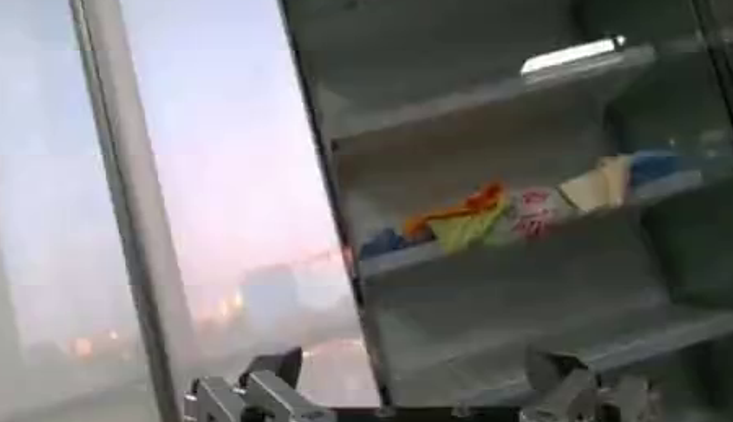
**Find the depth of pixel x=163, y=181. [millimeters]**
1884

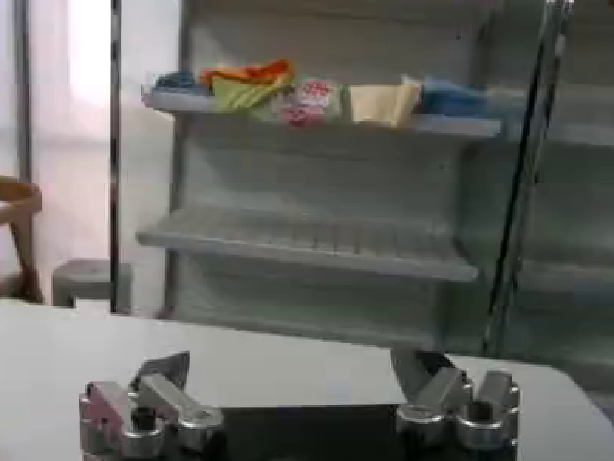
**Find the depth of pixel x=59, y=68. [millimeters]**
1909

